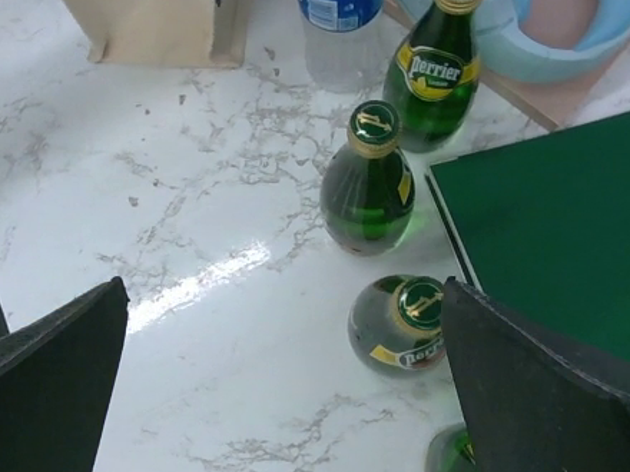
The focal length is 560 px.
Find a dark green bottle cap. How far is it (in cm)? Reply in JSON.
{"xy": [417, 296], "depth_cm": 25.9}
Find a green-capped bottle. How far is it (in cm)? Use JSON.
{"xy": [433, 72], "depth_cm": 36.3}
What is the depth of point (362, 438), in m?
0.419
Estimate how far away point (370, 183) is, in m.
0.328
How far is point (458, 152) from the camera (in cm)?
47.4
